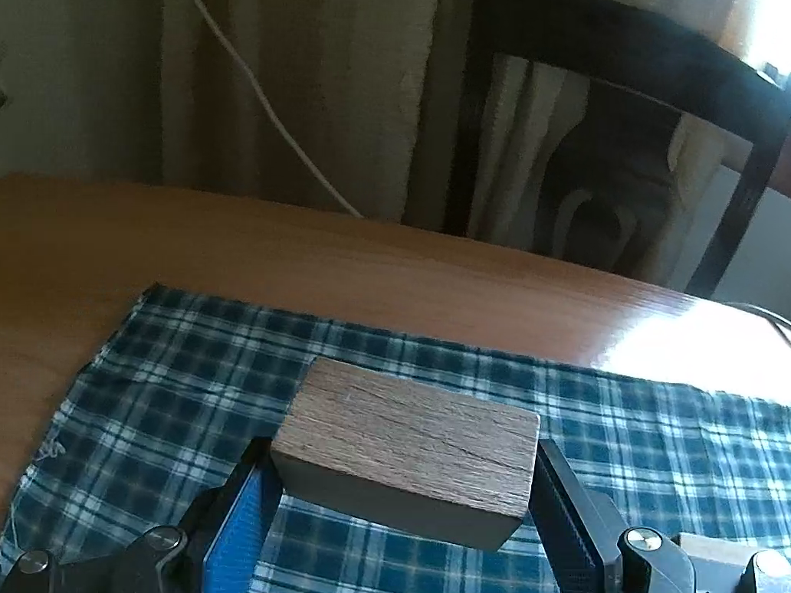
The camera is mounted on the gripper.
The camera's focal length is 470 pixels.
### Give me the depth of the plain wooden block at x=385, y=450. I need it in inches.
~4.1 inches

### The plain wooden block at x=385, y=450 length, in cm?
~5.9 centimetres

